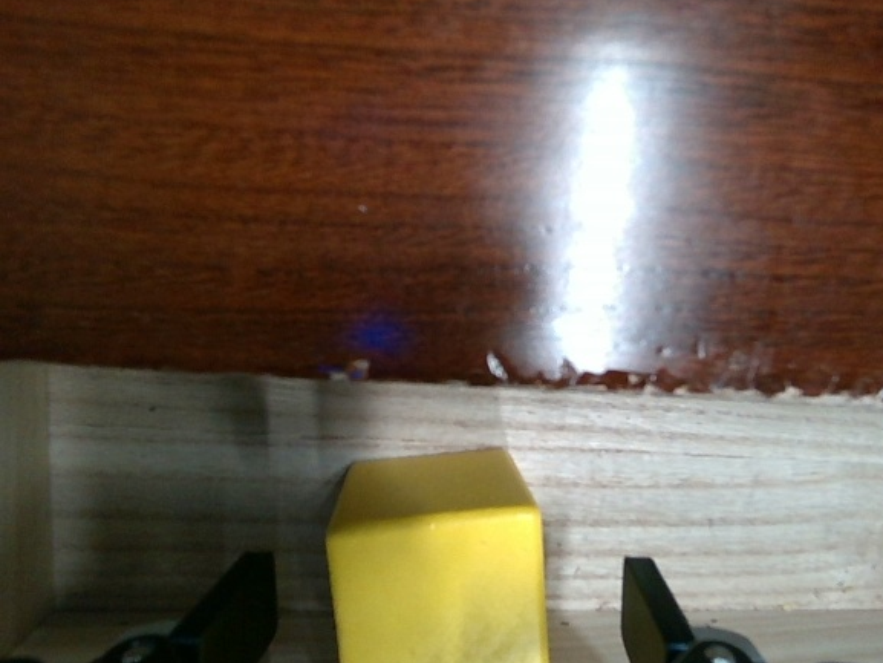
1. Distance of the yellow block @ (439, 581) from the gripper fingertips?
3.0 centimeters.
